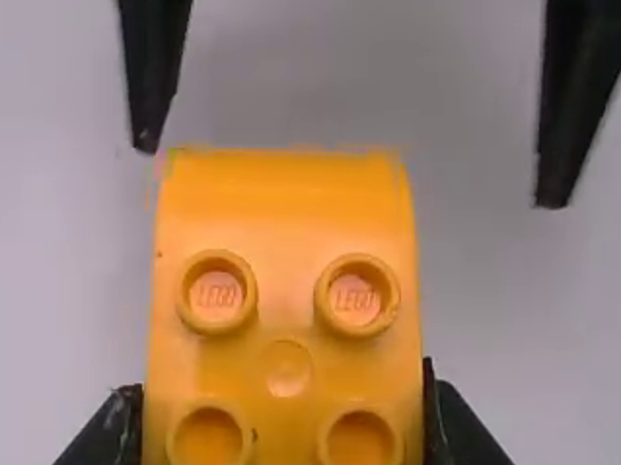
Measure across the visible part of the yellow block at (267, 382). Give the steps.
True span ≈ 3.1 cm
Endpoints: (146, 382), (421, 382)
Span in the image = 421 - 146 = 275 px
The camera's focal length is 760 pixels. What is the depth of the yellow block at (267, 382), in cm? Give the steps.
Distance from the camera = focal length · true span / span in the image = 760 · 3.1 / 275 = 8.6 cm
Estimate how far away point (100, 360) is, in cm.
24.5
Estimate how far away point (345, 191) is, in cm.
9.7
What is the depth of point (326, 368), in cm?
8.6
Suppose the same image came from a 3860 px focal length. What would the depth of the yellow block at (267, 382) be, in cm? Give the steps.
Distance from the camera = focal length · true span / span in the image = 3860 · 3.1 / 275 = 43.5 cm
